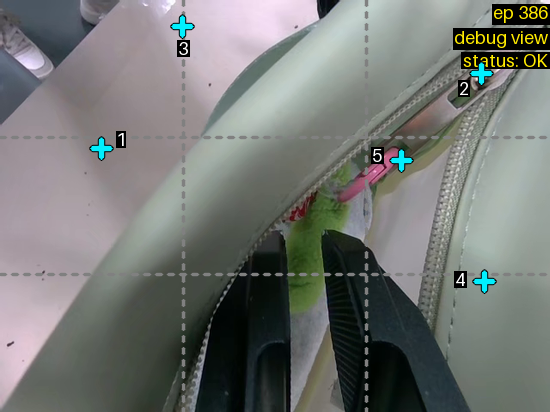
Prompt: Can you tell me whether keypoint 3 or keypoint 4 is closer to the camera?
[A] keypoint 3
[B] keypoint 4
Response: B

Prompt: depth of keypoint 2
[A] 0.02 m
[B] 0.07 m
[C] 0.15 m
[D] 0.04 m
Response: B

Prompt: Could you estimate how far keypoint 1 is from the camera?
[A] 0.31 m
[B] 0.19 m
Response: B

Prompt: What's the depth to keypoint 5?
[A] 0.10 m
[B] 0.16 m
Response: A

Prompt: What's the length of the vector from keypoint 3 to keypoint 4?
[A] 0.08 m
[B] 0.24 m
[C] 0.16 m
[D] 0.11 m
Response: B

